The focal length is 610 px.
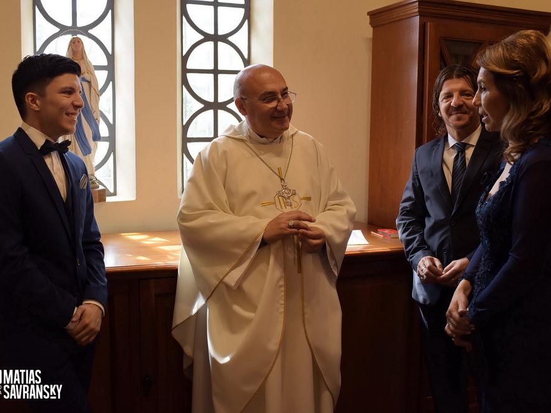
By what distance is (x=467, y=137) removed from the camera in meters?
2.98

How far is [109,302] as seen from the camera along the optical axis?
292 cm

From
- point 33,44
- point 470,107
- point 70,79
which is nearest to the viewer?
point 70,79

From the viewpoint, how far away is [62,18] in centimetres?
398

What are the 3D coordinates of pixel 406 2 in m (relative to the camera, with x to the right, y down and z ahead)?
(0.79, -1.23, 3.65)

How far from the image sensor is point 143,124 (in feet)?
12.9

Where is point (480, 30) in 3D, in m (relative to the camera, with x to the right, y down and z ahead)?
(1.25, -1.08, 3.70)

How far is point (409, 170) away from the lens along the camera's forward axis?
380cm

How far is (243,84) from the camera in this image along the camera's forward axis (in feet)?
9.32

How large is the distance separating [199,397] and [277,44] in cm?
239

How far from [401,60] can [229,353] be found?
2.16 meters

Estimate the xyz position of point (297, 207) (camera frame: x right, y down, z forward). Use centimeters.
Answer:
(10, 0, 288)

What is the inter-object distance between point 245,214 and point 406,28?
5.65 ft

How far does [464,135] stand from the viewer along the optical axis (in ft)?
9.76

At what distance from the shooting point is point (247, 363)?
270 centimetres

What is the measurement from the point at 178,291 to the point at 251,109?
3.10 ft

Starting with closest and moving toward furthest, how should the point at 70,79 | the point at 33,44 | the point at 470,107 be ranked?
the point at 70,79 → the point at 470,107 → the point at 33,44

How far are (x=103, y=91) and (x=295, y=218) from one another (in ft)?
6.75

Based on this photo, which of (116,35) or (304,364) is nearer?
(304,364)

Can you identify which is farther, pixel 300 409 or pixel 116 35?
pixel 116 35

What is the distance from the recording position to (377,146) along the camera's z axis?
163 inches

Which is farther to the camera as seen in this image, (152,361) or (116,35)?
(116,35)

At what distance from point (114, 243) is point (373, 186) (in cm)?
179
